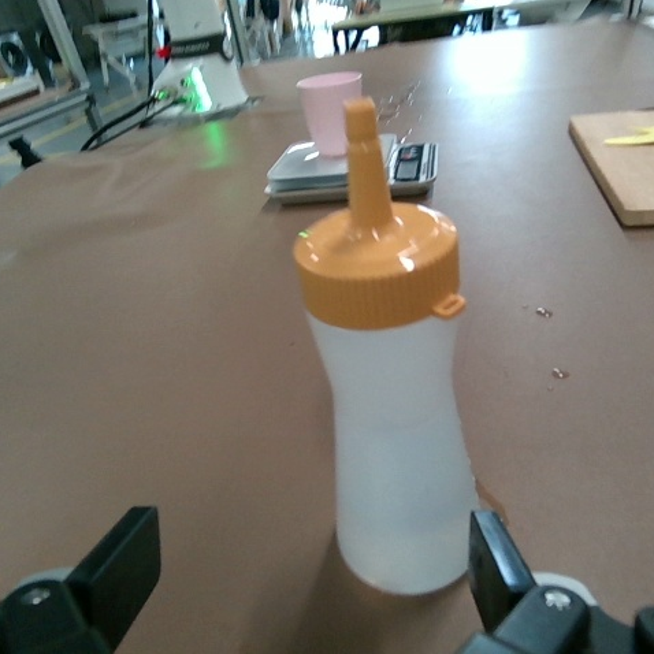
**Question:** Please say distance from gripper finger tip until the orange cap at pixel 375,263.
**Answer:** Around 8.2 centimetres, I'd say.

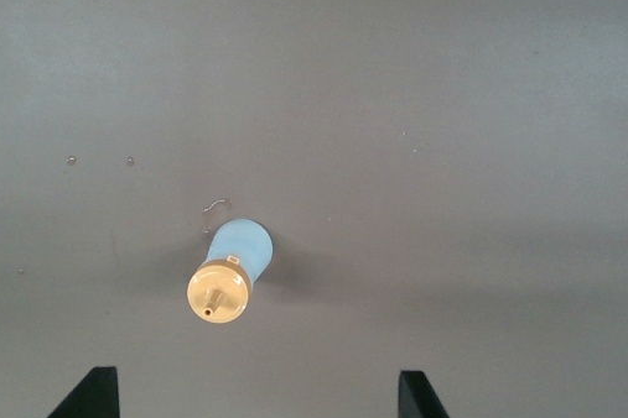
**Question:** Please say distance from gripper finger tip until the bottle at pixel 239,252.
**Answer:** Around 29.6 centimetres, I'd say.

